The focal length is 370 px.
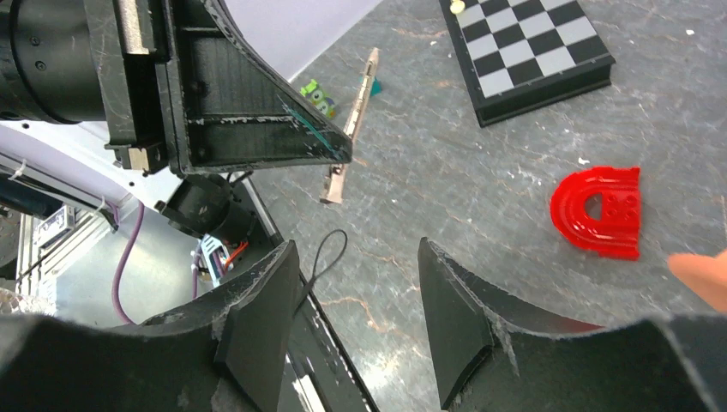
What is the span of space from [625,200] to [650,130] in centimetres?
10.2

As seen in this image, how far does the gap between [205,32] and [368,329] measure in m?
0.36

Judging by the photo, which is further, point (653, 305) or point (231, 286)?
point (653, 305)

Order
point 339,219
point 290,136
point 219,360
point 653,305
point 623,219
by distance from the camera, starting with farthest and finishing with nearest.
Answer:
point 339,219 > point 623,219 > point 653,305 > point 290,136 > point 219,360

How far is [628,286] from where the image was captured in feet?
1.14

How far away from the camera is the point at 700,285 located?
18.5cm

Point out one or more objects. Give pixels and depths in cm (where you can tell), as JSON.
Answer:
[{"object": "pink stick", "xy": [362, 91]}, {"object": "tabletop", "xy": [480, 172], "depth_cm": 46.6}]

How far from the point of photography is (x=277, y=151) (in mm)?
187

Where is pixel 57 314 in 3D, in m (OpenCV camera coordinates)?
(-0.586, 0.206, 0.705)

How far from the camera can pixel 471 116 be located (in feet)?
1.67

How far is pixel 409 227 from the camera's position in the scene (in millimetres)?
474

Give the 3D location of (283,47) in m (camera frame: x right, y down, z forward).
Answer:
(-0.162, -0.329, 0.762)

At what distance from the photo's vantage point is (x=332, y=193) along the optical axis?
0.643 feet

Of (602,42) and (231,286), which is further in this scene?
(602,42)

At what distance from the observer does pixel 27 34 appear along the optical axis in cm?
14.5

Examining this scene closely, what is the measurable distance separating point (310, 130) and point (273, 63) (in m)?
0.66

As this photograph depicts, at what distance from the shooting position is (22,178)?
64.0cm

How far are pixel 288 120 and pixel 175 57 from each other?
55 millimetres
